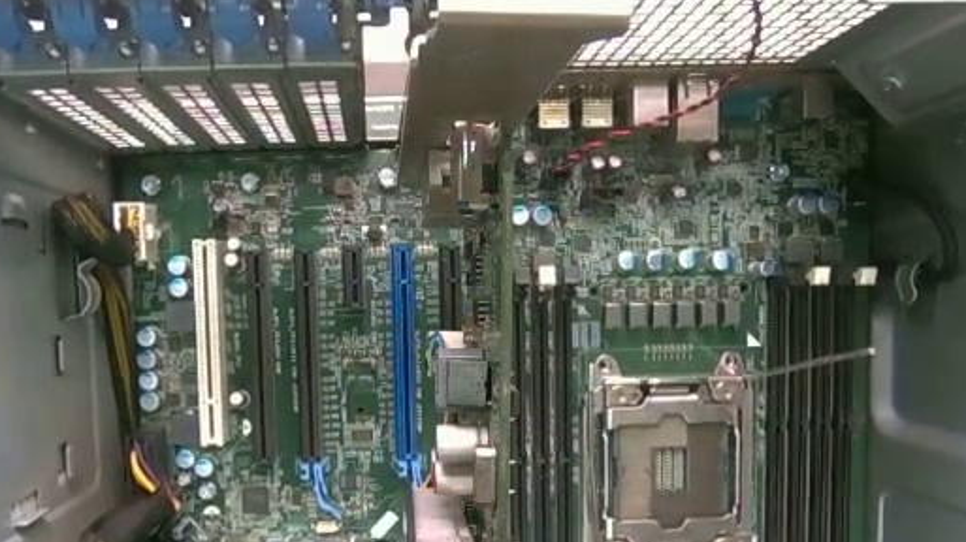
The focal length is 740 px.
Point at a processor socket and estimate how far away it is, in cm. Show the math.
Location: (667, 463)
Edges: (582, 468), (752, 468)
Size in pixels = 752 - 582 = 170 px
Actual size ≈ 7.6 cm
Depth = focal length · actual size / size in pixels = 740 · 7.6 / 170 = 33.1 cm
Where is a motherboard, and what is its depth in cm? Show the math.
Location: (315, 303)
Edges: (140, 387), (865, 387)
Size in pixels = 865 - 140 = 725 px
Actual size ≈ 31.7 cm
Depth = focal length · actual size / size in pixels = 740 · 31.7 / 725 = 32.4 cm
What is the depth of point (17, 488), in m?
0.23
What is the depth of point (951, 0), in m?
0.19
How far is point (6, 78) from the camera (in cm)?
20.9
